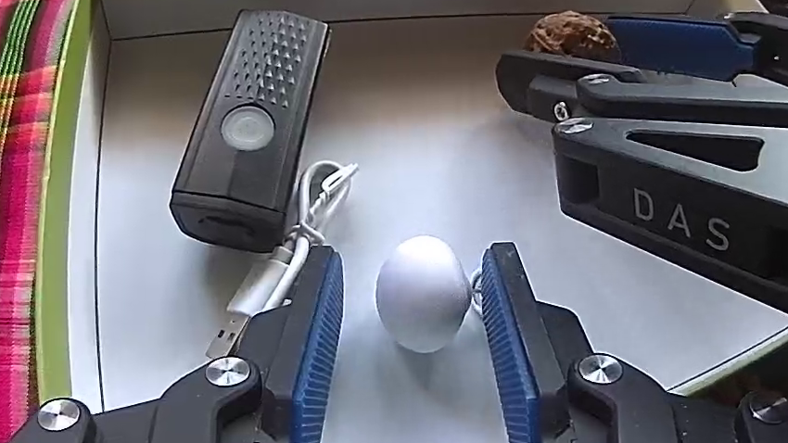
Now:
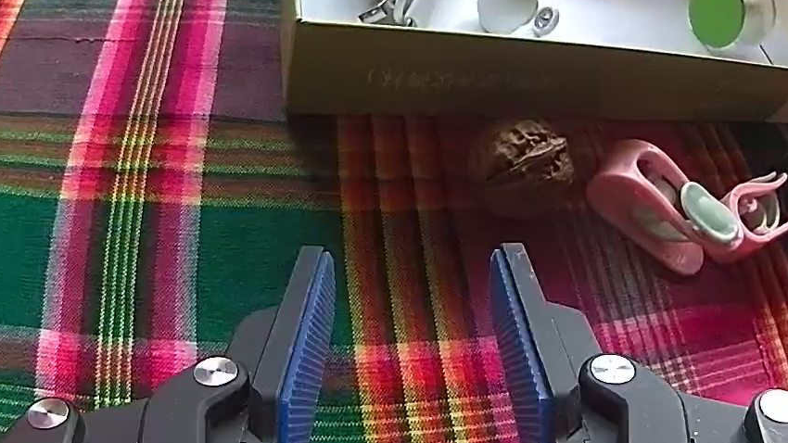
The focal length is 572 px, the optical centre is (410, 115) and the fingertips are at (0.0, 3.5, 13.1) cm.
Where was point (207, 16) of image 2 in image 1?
[9, 357]
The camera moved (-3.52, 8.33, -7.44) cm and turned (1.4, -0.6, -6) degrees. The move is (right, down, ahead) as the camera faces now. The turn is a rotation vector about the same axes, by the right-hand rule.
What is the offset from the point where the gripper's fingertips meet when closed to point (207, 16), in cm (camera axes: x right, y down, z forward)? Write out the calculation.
Match in image 1: (9, 357)
Lens distortion: too large to triangulate
Estimated depth ≈ 17.9 cm
Right of the camera ≈ -6.7 cm
Down from the camera ≈ -3.3 cm
From the fingertips = (right, down, depth) - fingertips = (-6.7, -3.3, 17.9) - (0.0, 3.5, 13.1) = (-6.7, -6.8, 4.8) cm
Is that point where the fingertips would close? no
